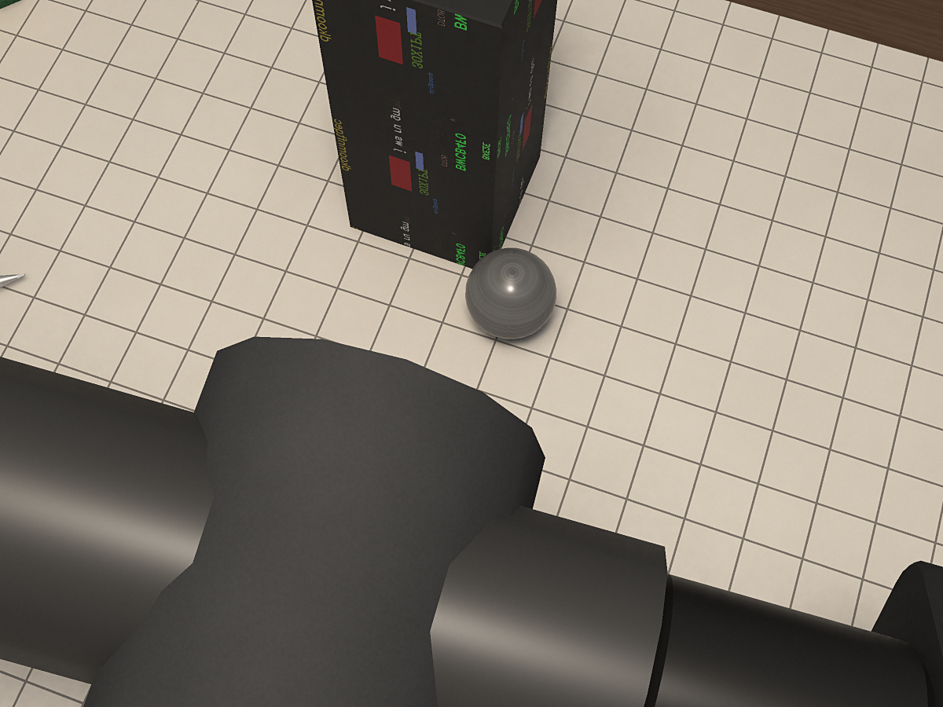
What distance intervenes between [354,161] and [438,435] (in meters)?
0.279

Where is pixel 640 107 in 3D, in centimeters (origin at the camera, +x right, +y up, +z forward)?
(8.3, 12.0, 59.2)

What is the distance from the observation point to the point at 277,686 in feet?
0.737

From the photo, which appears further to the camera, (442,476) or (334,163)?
(334,163)

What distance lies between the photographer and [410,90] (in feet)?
1.460

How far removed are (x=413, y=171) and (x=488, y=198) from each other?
1.28 inches

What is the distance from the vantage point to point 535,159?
568 mm

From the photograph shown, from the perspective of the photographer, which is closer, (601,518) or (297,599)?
(297,599)

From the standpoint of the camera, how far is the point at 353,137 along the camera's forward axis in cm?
49.0

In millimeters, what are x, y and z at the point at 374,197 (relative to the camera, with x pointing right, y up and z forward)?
(-42, 68, 529)

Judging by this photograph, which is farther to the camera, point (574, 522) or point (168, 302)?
point (168, 302)

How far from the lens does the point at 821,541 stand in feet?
1.665

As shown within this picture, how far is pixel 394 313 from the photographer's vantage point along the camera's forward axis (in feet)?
1.796

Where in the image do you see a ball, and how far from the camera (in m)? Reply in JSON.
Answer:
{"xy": [511, 293], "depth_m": 0.510}

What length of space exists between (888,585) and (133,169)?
386 millimetres

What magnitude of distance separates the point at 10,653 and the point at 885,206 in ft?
1.479

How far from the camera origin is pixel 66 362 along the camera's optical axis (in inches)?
21.12

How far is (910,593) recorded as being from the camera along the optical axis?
28.2 centimetres
